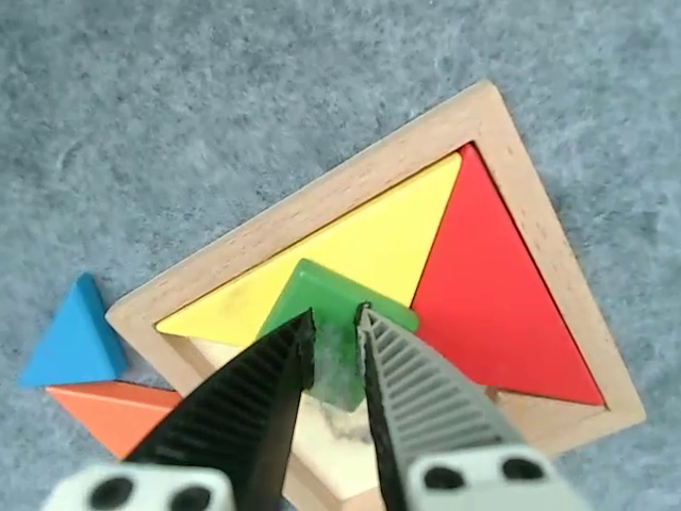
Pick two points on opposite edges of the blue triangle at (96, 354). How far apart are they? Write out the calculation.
Real size ≈ 2.4 cm
Endpoints: (49, 327), (123, 370)
Size in pixels = sqrt((123 - 49)^2 + (370 - 327)^2) = 86 px
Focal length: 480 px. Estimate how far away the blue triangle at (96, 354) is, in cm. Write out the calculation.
Depth = focal length * real size / size in pixels = 480 * 2.4 / 86 = 13.4 cm
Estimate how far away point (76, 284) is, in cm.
13.6
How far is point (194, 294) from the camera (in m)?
0.133
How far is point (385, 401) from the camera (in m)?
0.093
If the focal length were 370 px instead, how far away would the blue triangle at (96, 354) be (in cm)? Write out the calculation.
Depth = focal length * real size / size in pixels = 370 * 2.4 / 86 = 10.3 cm
